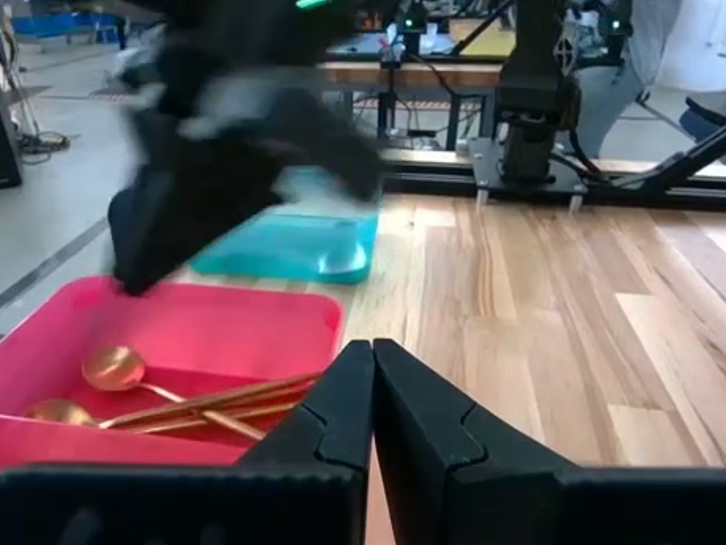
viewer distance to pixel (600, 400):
34 cm.
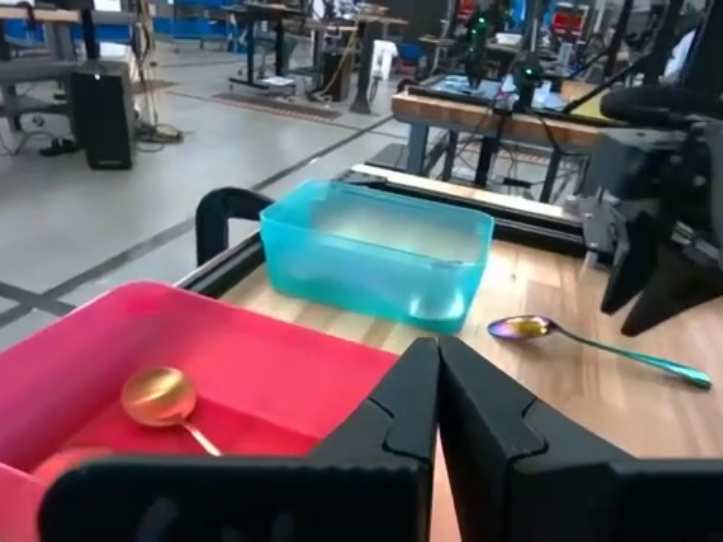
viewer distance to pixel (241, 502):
3 cm.
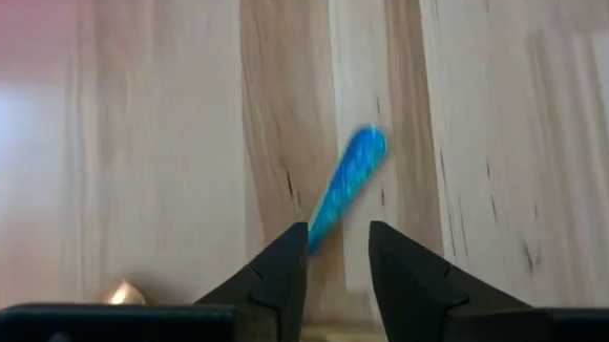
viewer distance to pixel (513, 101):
15 cm.
